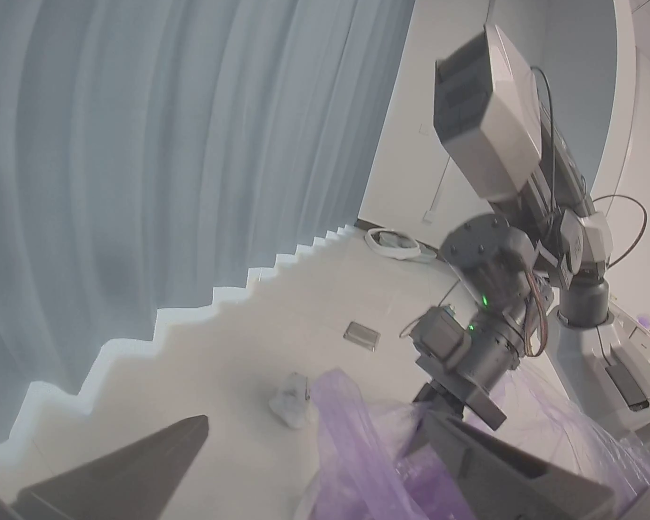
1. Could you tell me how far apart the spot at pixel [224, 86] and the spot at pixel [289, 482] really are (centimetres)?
About 83.7 centimetres apart.
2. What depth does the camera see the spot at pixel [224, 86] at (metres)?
0.476 metres or so.
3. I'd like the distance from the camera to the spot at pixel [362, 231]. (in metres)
Estimated at 2.188 metres.
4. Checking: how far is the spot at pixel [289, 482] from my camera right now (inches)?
Around 13.3 inches.
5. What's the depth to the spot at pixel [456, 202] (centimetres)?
Its depth is about 190.0 centimetres.
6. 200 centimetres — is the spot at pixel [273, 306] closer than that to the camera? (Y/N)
Y
